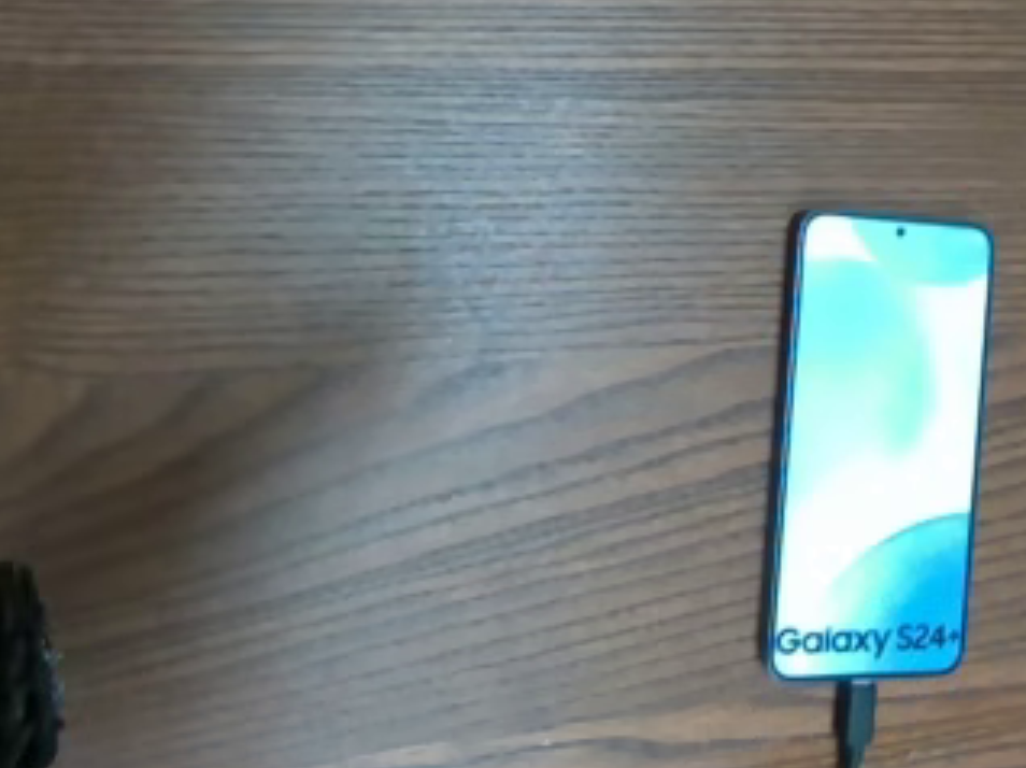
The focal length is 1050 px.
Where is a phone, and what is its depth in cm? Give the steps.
Location: (888, 314)
Endpoints: (863, 674), (894, 217)
Apparent span = √((894 - 863)² + (674 - 217)²) = 458 px
Real span ≈ 15.6 cm
Distance from the camera = focal length × real span / apparent span = 1050 × 15.6 / 458 = 35.8 cm
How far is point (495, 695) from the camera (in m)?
0.330
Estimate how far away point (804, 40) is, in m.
0.355
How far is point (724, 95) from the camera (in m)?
0.347
